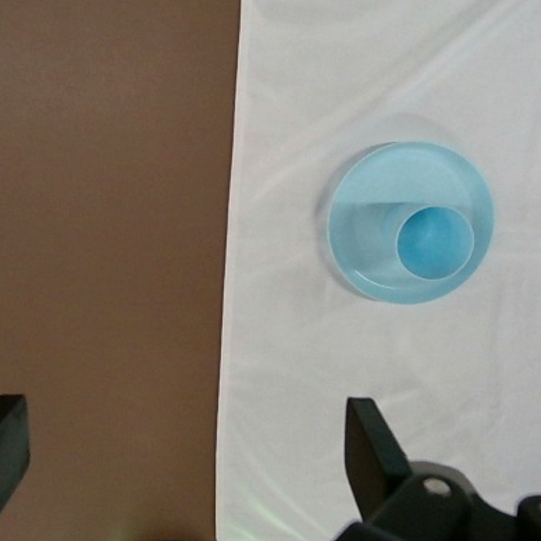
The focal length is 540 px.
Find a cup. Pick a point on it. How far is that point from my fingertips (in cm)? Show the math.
Where the fingertips would meet: pixel (186, 428), depth ≈ 16.4 cm
Cup: pixel (433, 244), depth ≈ 57.5 cm
Forward = object depth - fingertip depth = 57.5 - 16.4 = 41.1 cm
Right of the fingertips ≈ 23.8 cm
Down from the fingertips ≈ -4.1 cm
Straight-line distance = √(forward² + right² + down²) = √(41.1² + 23.8² + (-4.1)²) = 47.7 cm
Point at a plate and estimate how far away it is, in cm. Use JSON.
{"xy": [373, 210], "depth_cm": 60.6}
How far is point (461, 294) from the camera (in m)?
0.626
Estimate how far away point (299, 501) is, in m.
0.681
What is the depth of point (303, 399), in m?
0.654
